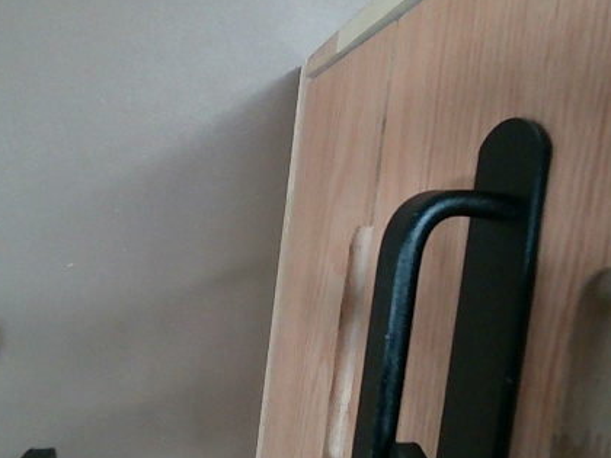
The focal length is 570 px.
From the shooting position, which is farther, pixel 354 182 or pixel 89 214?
pixel 89 214

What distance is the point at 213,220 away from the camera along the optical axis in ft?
1.28

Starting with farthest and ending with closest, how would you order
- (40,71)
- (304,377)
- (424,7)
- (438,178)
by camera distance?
1. (40,71)
2. (304,377)
3. (424,7)
4. (438,178)

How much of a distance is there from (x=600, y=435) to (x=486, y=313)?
0.141ft

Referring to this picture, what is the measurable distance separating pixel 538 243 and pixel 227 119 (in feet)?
0.92

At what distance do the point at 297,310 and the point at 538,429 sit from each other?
0.732 feet

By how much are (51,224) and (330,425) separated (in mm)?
225

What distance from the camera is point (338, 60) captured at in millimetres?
328

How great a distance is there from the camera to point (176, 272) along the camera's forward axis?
0.39 meters

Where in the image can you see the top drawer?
(448, 181)

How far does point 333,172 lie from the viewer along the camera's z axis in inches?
12.35

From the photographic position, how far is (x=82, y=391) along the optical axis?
375 millimetres

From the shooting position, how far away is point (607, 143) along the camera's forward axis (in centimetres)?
12.7

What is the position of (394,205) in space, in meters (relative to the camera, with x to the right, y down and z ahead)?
(0.035, -0.009, 0.228)

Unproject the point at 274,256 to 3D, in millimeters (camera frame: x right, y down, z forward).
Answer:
(-23, 20, 405)

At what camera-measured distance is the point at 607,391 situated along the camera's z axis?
0.12 m

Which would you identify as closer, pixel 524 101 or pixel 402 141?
pixel 524 101

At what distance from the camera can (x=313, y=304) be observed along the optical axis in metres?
0.32
